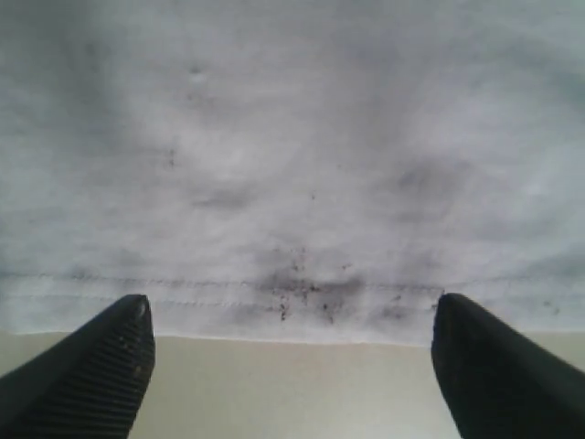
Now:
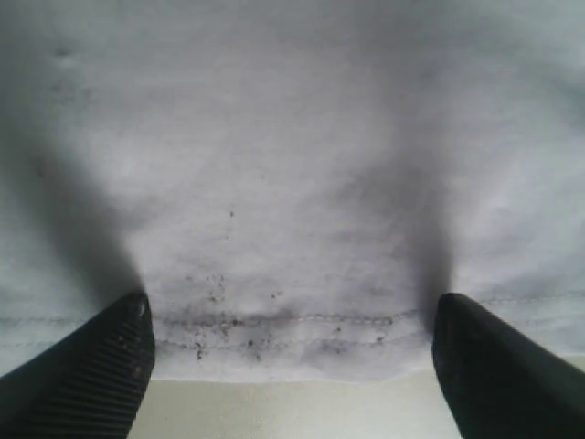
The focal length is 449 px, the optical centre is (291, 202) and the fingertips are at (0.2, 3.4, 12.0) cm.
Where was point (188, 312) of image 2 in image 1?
[276, 278]
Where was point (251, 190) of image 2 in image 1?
[330, 177]
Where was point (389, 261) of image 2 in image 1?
[443, 238]
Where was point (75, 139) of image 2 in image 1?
[199, 135]
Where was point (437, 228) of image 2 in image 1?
[482, 211]
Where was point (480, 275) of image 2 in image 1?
[518, 250]
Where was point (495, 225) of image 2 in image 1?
[530, 210]
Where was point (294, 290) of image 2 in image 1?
[362, 262]
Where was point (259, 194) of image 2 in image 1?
[336, 181]
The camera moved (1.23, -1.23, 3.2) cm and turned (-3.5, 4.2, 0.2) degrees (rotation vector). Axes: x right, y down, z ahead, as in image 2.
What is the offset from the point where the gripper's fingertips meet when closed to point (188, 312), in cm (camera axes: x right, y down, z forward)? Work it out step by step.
Match in image 1: (276, 278)
Lens distortion: small
Corrected for the turn = (276, 278) rotated by (3.5, -4.2, -0.2) degrees = (243, 250)
Parallax in y = 250 − 312 = -62 px
Pixels from centre = 250 − 202 = 48 px
Depth = (focal length × move down − pixels from centre × move ahead) ÷ parallax = (449 × (-1.23) − 48 × 3.2) ÷ (-62) = (-552.27 − 153.6) ÷ (-62) = -705.87 ÷ (-62) = 11.4 cm
Right of the camera = (x − centre x) × depth ÷ focal length = (188 − 291) × 11.4 ÷ 449 = -2.6 cm
Down from the camera = (y − centre y) × depth ÷ focal length = (312 − 202) × 11.4 ÷ 449 = 2.8 cm
From the fingertips = (right, down, depth) − fingertips = (-2.6, 2.8, 11.4) − (0.2, 3.4, 12.0) = (-2.8, -0.6, -0.6) cm
Between the fingers? maybe
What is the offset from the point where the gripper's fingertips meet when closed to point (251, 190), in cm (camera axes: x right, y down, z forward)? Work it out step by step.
Match in image 1: (330, 177)
Lens distortion: small
Corrected for the turn = (330, 177) rotated by (3.5, -4.2, -0.2) degrees = (297, 149)
Parallax in x = 297 − 251 = 46 px
Pixels from centre = 297 − 291 = 6 px
Depth = (focal length × move right − pixels from centre × move ahead) ÷ parallax = (449 × 1.23 − 6 × 3.2) ÷ 46 = (552.27 − 19.2) ÷ 46 = 533.07 ÷ 46 = 11.6 cm
Right of the camera = (x − centre x) × depth ÷ focal length = (251 − 291) × 11.6 ÷ 449 = -1.0 cm
Down from the camera = (y − centre y) × depth ÷ focal length = (190 − 202) × 11.6 ÷ 449 = -0.3 cm
From the fingertips = (right, down, depth) − fingertips = (-1.0, -0.3, 11.6) − (0.2, 3.4, 12.0) = (-1.2, -3.7, -0.4) cm
Between the fingers? no
